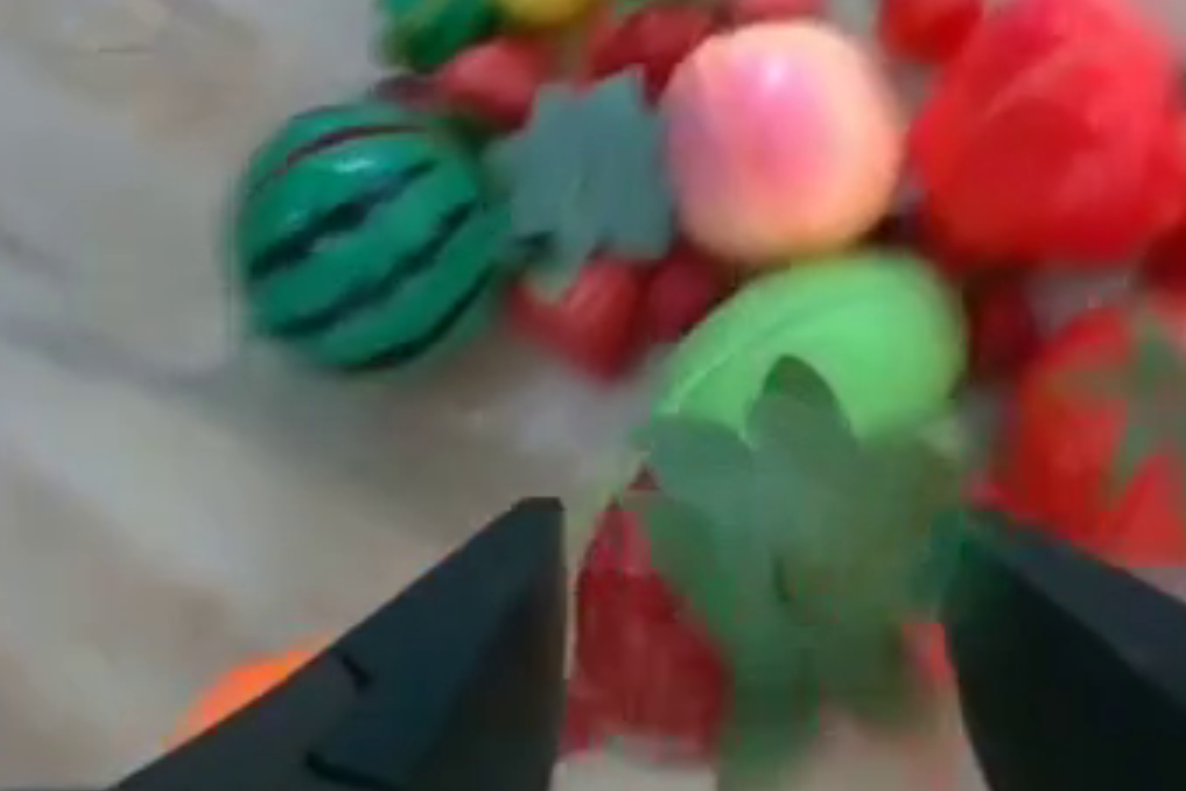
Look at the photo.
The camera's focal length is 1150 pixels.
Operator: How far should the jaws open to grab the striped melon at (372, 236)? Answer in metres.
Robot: 0.058
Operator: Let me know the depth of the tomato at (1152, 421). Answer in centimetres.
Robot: 21.0
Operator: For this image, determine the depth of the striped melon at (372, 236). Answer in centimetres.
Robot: 23.4
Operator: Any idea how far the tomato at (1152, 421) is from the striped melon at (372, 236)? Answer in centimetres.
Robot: 15.6
